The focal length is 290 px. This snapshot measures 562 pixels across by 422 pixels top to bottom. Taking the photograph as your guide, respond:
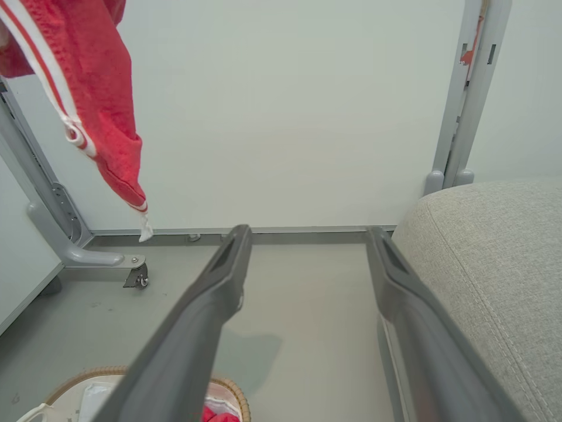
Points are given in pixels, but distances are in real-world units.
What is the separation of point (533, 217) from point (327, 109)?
1.361 ft

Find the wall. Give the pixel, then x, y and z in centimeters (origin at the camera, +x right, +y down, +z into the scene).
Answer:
(286,117), at (1.3, -20.0, 61.7)

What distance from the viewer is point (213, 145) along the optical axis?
2.197 feet

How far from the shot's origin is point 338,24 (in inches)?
20.25

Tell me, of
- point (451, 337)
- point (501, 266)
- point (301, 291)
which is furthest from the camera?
point (301, 291)

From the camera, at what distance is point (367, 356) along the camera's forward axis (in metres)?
0.538

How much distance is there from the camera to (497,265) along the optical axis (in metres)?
0.266

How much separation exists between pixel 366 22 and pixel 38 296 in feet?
3.306

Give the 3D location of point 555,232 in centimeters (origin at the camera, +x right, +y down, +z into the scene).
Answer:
(28.3, 2.2, 27.1)

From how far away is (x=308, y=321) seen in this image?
2.027ft

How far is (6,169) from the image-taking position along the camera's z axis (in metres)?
0.604

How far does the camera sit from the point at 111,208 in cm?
80.2

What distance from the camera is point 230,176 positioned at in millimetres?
711

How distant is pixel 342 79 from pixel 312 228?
14.85 inches

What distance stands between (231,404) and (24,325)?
2.044ft

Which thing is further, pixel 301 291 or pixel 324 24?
pixel 301 291

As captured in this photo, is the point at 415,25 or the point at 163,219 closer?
the point at 415,25

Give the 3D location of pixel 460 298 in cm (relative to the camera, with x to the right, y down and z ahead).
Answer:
(17.6, 8.6, 26.9)
